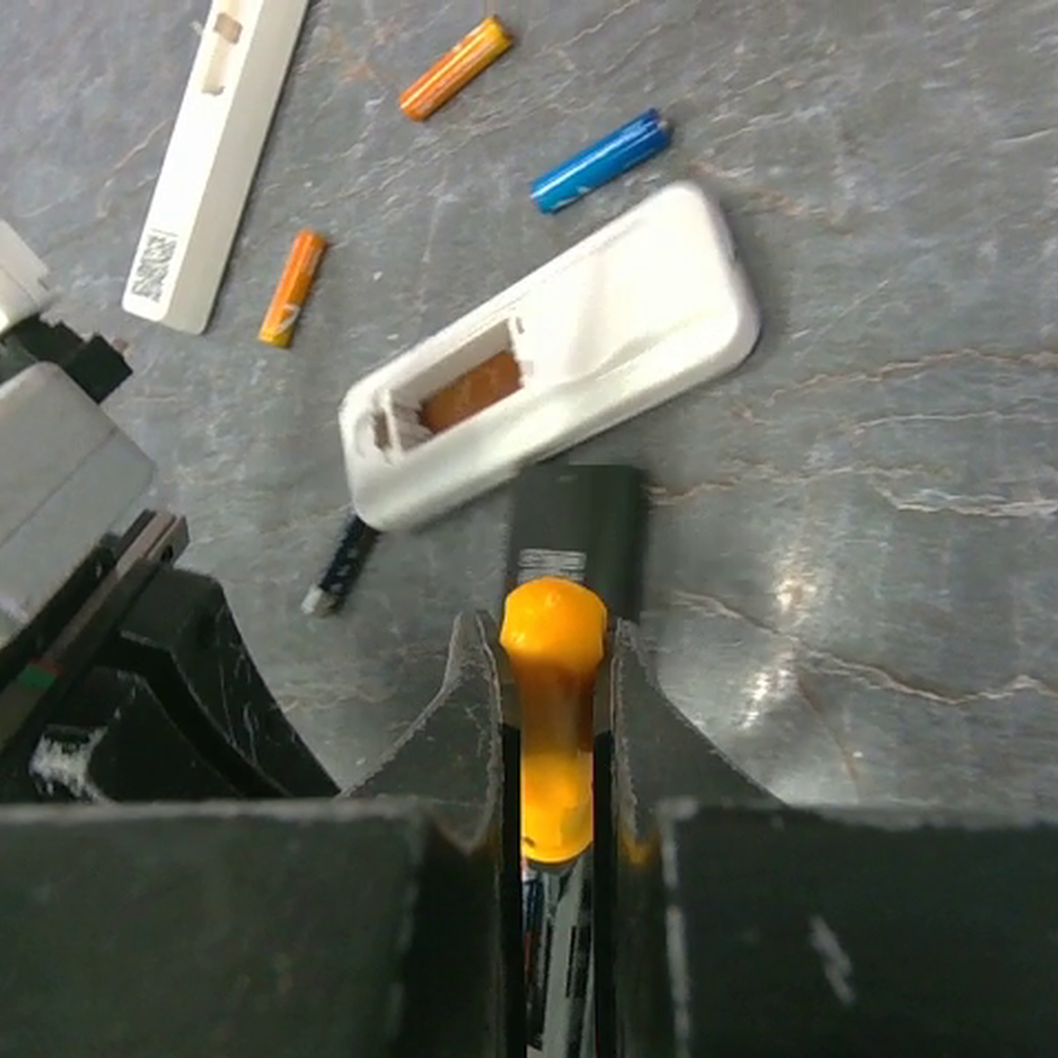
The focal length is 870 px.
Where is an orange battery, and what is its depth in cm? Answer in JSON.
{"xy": [308, 244], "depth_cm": 30.9}
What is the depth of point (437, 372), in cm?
24.7
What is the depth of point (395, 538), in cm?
27.5
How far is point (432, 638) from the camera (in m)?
0.260
